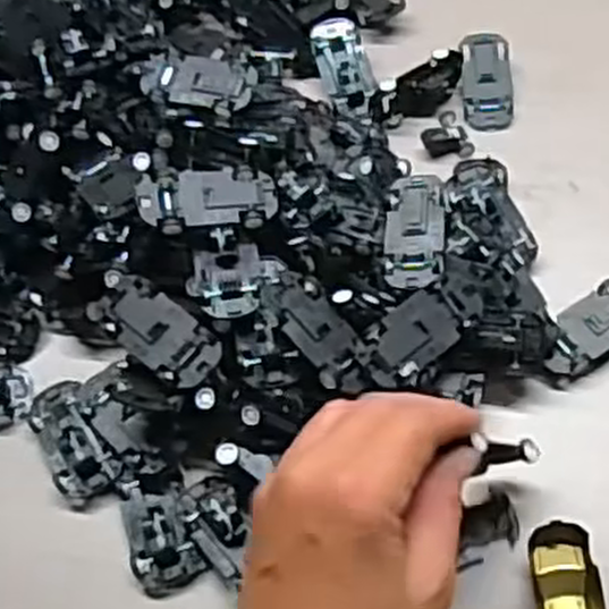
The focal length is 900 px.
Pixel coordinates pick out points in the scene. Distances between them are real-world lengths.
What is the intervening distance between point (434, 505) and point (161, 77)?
0.30m

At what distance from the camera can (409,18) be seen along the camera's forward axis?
58.5cm

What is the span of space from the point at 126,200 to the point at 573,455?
0.24 metres

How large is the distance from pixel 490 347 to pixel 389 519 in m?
0.14

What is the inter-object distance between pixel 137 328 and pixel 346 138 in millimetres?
176

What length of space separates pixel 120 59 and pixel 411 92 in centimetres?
16.4

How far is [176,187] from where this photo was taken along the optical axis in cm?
44.4

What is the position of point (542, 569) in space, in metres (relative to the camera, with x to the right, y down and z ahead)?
(0.103, 0.115, 0.376)

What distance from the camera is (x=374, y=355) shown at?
1.361 feet

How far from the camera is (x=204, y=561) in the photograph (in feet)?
1.35

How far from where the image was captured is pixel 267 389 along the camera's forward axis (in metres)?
0.42

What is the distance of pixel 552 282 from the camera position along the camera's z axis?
455mm

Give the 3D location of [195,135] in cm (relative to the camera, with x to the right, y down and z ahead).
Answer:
(-5.5, -8.8, 48.1)

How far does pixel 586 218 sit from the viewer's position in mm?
485

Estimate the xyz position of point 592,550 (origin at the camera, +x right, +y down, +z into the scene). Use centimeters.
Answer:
(12.7, 10.9, 38.1)

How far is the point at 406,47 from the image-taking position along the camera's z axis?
0.58 meters

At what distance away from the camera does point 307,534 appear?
29.4 cm

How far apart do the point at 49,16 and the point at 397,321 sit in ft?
0.86
